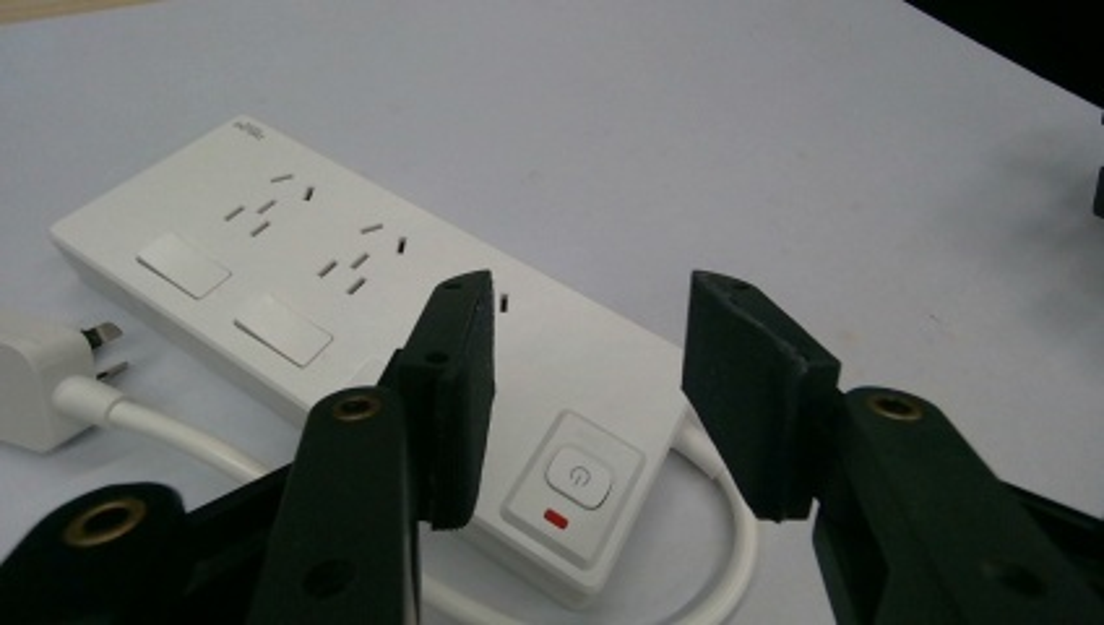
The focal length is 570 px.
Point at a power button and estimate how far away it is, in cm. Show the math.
Position in the image: (576, 477)
Opposite edges: (552, 459), (609, 496)
Size in the image = √((609 − 552)² + (496 − 459)²) = 68 px
Real size ≈ 1.9 cm
Depth = focal length × real size ÷ size in the image = 570 × 1.9 ÷ 68 = 15.9 cm
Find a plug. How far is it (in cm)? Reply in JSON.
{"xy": [45, 378], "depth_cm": 15.3}
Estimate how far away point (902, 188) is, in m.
0.302
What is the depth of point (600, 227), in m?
0.253
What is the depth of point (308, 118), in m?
0.272
